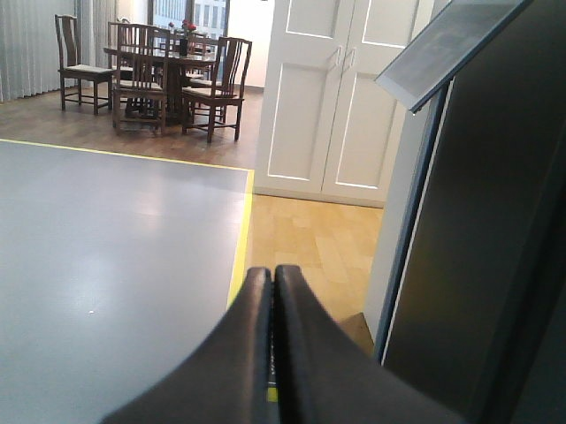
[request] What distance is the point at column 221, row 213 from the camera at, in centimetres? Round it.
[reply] 270
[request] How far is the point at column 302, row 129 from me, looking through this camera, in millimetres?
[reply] 3010
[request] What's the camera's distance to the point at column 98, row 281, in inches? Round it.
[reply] 72
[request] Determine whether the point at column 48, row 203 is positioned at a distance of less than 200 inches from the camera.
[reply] Yes
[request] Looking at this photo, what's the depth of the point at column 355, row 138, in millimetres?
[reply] 3019
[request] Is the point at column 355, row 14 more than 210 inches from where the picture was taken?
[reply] No
